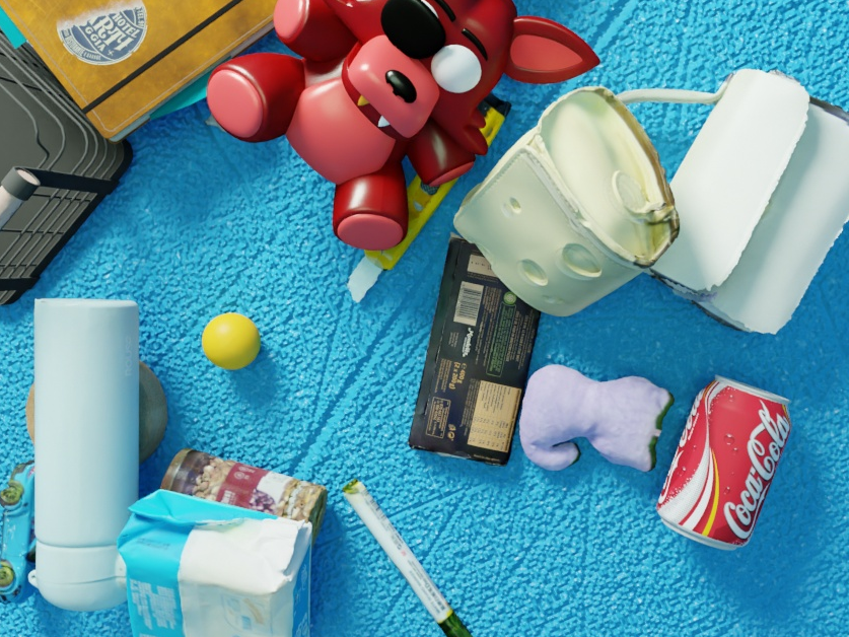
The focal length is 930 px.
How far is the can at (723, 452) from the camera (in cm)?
61.9
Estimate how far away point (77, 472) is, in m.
0.595
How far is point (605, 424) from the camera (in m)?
0.623
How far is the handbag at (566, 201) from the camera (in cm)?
58.2
